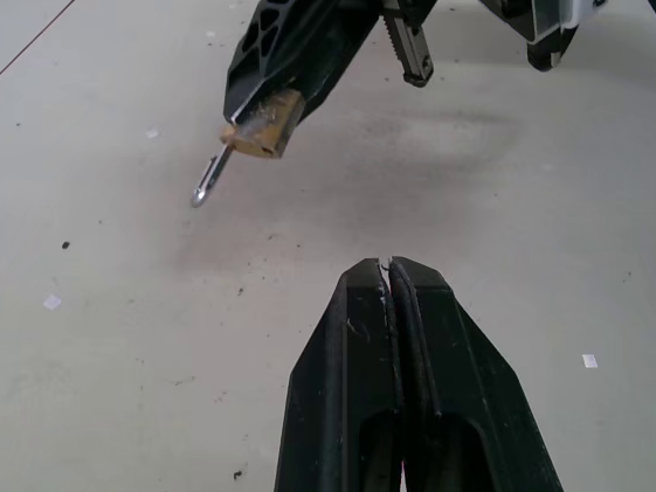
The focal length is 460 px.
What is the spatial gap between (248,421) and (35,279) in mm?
98

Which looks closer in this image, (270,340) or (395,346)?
(395,346)

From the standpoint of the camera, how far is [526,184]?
204 mm

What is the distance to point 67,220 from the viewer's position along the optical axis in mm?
190

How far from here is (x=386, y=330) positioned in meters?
0.071

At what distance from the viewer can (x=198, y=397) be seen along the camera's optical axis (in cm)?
14.9

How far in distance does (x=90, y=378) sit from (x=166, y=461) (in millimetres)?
39

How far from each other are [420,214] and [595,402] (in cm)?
9.3

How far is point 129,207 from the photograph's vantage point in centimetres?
19.4

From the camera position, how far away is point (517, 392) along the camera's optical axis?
0.063 meters

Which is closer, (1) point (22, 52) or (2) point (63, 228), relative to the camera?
(2) point (63, 228)

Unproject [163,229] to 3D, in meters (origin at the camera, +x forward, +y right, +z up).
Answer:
(0.188, -0.066, 0.007)

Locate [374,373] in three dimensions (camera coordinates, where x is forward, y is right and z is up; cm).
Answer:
(6.4, 0.6, -1.8)

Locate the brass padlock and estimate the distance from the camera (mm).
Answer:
(262, 124), 139 mm

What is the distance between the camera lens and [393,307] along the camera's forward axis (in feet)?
0.258

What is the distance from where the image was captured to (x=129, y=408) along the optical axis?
0.147 meters

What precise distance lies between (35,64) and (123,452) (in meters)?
0.224

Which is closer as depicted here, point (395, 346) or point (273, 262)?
point (395, 346)
